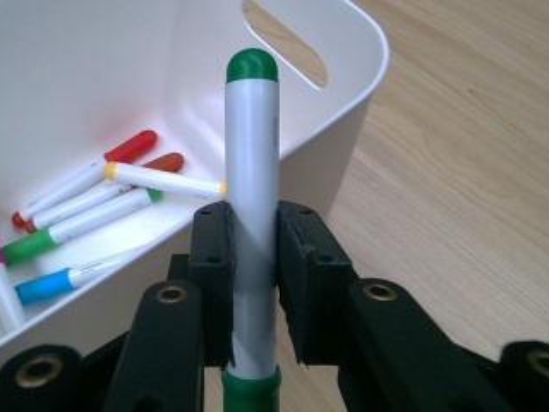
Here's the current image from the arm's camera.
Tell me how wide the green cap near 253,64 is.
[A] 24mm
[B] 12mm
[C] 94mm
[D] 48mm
B
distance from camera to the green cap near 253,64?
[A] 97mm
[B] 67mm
A
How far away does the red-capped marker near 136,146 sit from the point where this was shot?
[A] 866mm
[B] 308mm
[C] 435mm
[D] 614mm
B
